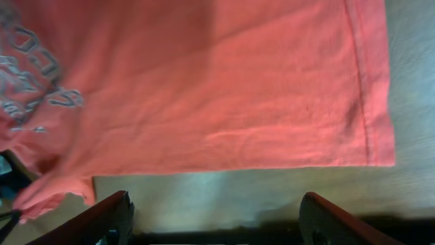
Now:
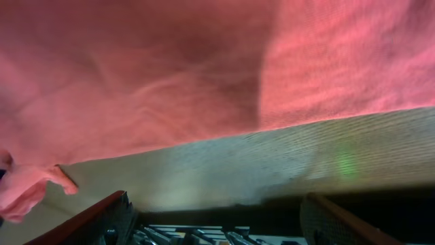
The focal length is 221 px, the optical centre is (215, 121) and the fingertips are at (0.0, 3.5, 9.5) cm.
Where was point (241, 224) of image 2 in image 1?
[243, 241]
